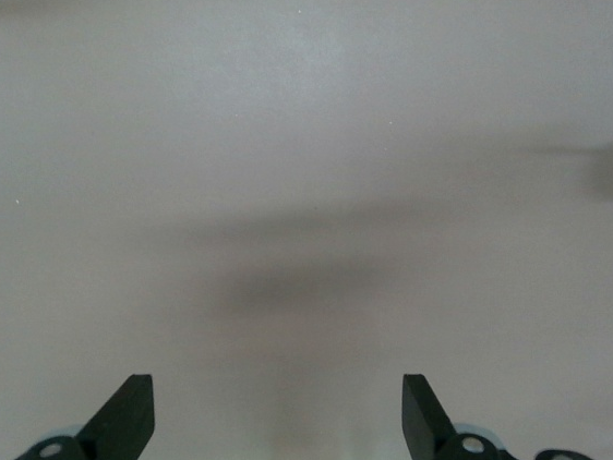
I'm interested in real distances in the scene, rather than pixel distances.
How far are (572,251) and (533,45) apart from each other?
285 millimetres

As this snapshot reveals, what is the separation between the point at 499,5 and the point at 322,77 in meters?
0.23

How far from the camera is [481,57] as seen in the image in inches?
20.29

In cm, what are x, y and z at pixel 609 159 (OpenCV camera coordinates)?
(40.2, -9.4, 55.6)

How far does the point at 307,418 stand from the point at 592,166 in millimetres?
545

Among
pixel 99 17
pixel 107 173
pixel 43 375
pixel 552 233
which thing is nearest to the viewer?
pixel 99 17

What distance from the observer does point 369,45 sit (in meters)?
0.51

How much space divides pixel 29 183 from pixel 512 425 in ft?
2.60

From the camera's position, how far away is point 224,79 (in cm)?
51.4

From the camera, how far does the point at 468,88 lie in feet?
1.72

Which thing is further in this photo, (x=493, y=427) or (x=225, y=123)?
(x=493, y=427)

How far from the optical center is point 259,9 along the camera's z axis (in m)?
0.49

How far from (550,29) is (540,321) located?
39.8 centimetres

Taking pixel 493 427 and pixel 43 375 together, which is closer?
pixel 43 375

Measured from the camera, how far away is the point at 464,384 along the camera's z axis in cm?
64.8

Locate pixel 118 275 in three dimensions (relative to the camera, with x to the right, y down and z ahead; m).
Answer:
(-0.260, 0.062, 0.581)

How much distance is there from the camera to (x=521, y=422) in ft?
2.20

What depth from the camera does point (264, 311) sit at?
1.979ft

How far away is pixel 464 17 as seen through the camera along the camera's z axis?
19.77 inches

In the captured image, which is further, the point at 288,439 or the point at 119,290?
the point at 288,439

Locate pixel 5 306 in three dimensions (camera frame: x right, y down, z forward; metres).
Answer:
(-0.422, 0.108, 0.589)

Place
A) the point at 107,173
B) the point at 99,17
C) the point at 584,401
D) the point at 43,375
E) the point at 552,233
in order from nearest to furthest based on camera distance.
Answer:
the point at 99,17, the point at 107,173, the point at 552,233, the point at 43,375, the point at 584,401

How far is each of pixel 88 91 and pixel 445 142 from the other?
1.482 feet
